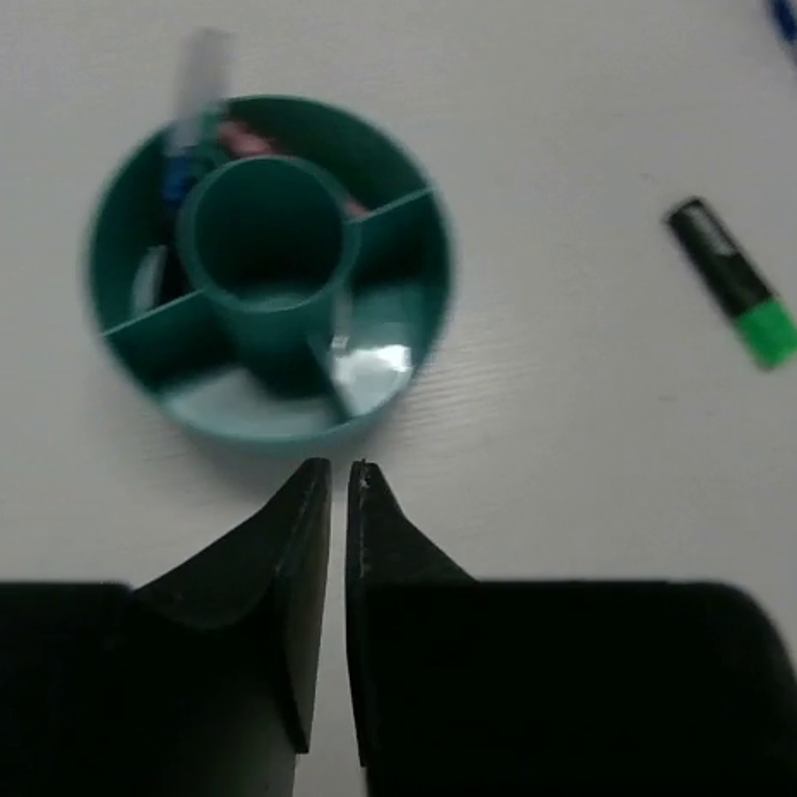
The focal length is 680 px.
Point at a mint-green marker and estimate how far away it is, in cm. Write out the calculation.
Position in the image: (751, 305)
Opposite edges: (680, 204), (787, 358)
Size in pixels = √((787 - 680)² + (358 - 204)²) = 188 px
Actual size ≈ 10.4 cm
Depth = focal length × actual size / size in pixels = 680 × 10.4 / 188 = 37.6 cm
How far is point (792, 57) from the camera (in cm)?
42.1
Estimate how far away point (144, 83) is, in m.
0.385
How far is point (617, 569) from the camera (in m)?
0.350
